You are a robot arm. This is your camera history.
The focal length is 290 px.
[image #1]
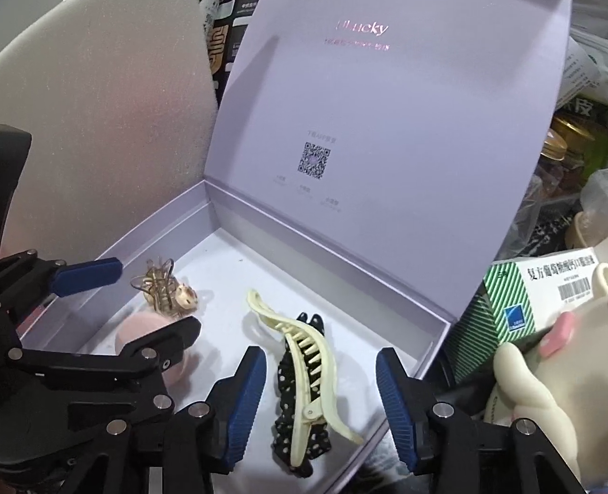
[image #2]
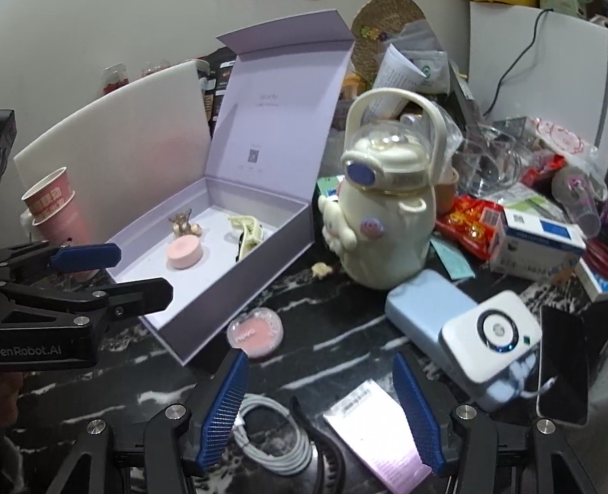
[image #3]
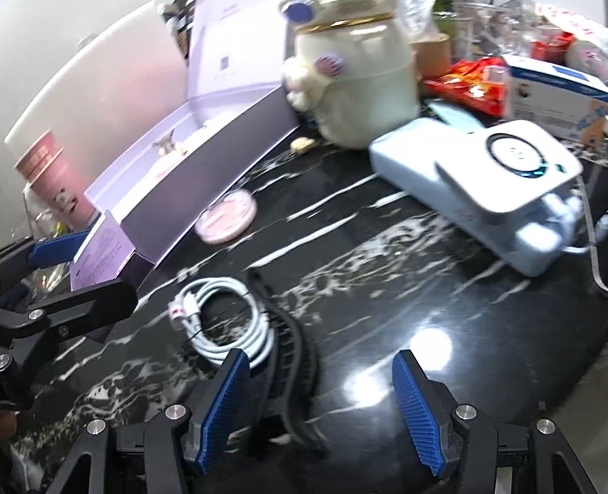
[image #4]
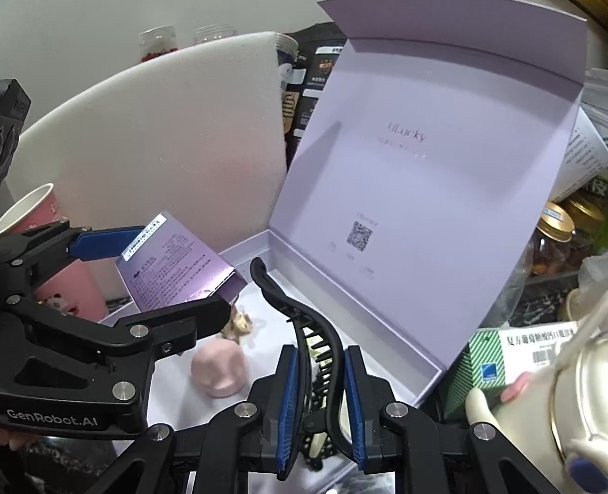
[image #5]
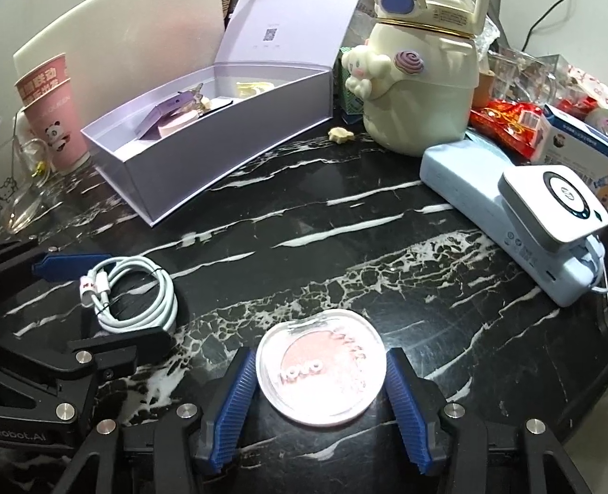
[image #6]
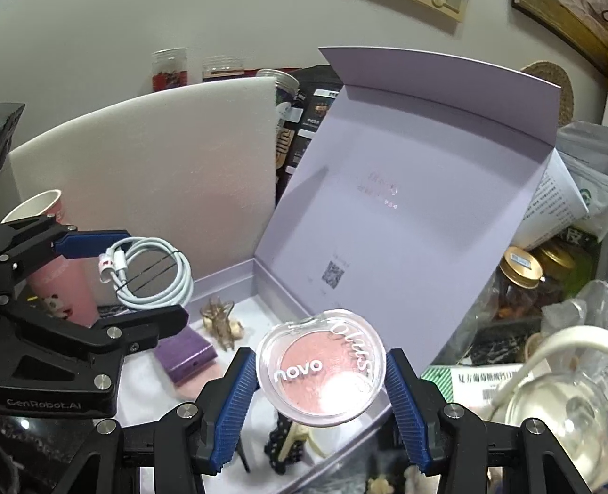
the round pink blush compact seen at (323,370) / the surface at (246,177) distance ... 21.9 centimetres
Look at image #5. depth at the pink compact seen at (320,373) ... 11.3 centimetres
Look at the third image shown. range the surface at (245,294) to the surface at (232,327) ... 2.3 centimetres
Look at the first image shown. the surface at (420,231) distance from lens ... 13.5 centimetres
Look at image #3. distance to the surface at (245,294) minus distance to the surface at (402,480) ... 8.8 centimetres
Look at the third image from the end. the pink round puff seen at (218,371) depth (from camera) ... 21.6 centimetres
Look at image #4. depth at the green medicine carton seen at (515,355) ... 14.8 centimetres
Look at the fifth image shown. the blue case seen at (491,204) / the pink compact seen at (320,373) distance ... 14.5 centimetres
